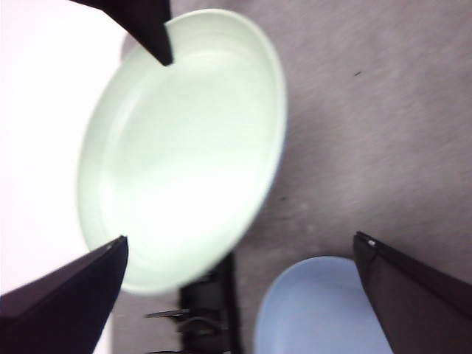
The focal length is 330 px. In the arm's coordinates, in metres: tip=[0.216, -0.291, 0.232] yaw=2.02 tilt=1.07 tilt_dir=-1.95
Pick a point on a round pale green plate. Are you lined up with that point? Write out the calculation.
Round pale green plate: at (184, 141)
Spot straight below the gripper: (461, 270)
Offset right in the image ≈ -0.117 m
Offset up in the image ≈ 0.101 m
Image right, in the arm's axes = (cos(yaw), sin(yaw)) = (cos(2.02), sin(2.02)) = (-0.434, 0.901)
Image up, in the arm's axes = (-sin(yaw), cos(yaw)) = (-0.901, -0.434)
Move = offset right * image right + offset up * image up = -0.117 * (-0.434, 0.901) + 0.101 * (-0.901, -0.434) = (-0.040, -0.149) m
Goal = tip + move = (0.216, -0.291) + (-0.040, -0.149) = (0.176, -0.440) m
Distance to move = sqrt((-0.040)^2 + (-0.149)^2) = 0.154 m
Lined up (within 0.02 m)? 0.154 >= 0.02, so no
